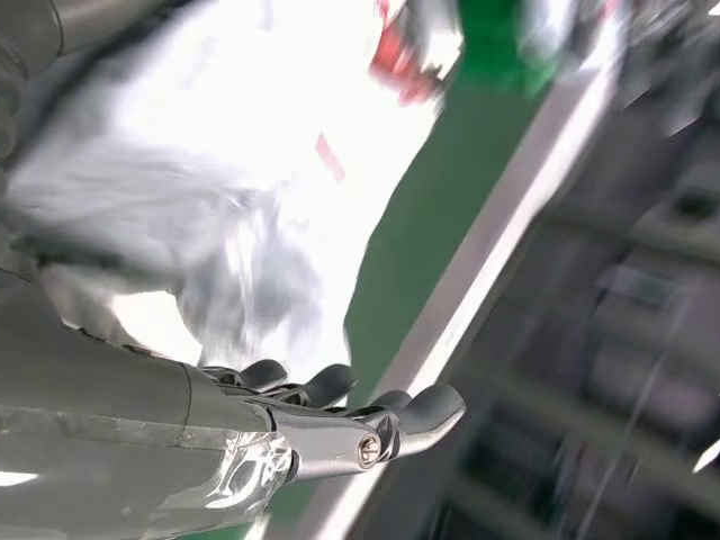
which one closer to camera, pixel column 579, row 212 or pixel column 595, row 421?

pixel column 595, row 421

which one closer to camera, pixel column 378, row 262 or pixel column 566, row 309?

pixel column 378, row 262

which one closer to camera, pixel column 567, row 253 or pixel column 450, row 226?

pixel column 450, row 226

